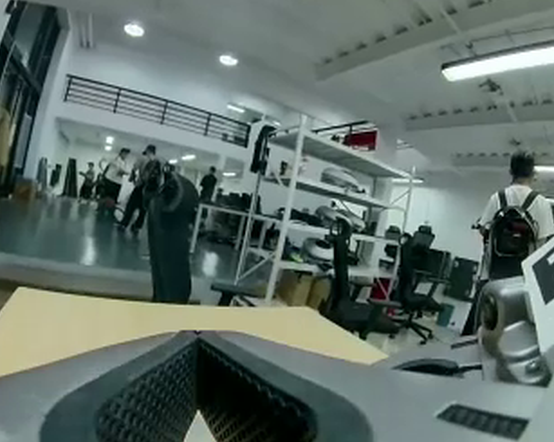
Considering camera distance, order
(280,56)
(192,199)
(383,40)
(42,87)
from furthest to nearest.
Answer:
(42,87) > (280,56) > (383,40) > (192,199)

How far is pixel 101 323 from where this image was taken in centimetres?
52.0

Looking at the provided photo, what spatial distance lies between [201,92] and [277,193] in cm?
246.2

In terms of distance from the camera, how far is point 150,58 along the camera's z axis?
4.058 meters

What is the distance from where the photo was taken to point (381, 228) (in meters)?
3.828

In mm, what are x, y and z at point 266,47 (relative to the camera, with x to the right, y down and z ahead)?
(-26, -1737, 2490)

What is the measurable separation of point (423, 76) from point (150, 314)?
3390mm

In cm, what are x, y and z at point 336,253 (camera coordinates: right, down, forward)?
(44.8, 24.3, 211.9)

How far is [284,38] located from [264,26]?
0.878 feet

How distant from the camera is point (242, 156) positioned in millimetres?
5304

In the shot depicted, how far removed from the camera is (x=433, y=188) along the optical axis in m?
5.918

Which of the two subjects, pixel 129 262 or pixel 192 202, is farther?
pixel 129 262

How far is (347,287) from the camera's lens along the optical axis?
212.2 centimetres

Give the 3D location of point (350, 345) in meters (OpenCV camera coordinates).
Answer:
(0.230, 0.365, 0.808)

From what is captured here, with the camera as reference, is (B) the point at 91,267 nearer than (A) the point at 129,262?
Yes

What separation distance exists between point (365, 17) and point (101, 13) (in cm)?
226.7

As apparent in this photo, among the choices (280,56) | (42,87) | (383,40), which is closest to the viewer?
(383,40)

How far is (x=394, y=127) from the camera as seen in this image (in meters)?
3.898

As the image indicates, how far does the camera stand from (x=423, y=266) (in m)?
5.955

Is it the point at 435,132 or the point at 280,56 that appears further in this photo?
the point at 435,132

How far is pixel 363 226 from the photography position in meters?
3.314

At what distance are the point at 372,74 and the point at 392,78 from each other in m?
0.239

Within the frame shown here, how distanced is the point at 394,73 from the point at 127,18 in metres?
2.770
